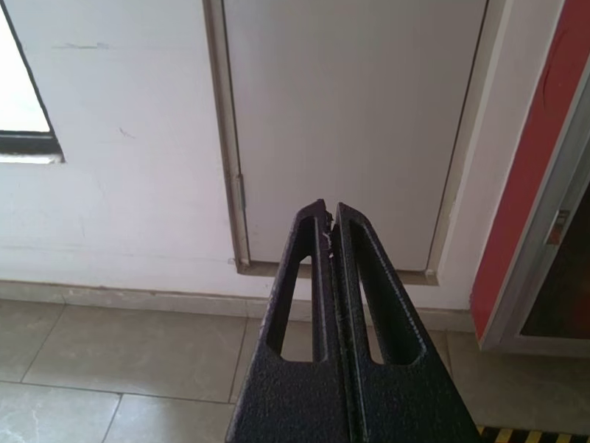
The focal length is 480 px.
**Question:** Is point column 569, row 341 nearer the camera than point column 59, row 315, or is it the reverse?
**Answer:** point column 569, row 341

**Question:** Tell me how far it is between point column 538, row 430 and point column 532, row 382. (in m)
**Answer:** 0.14 m

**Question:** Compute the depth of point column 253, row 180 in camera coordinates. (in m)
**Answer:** 1.21 m

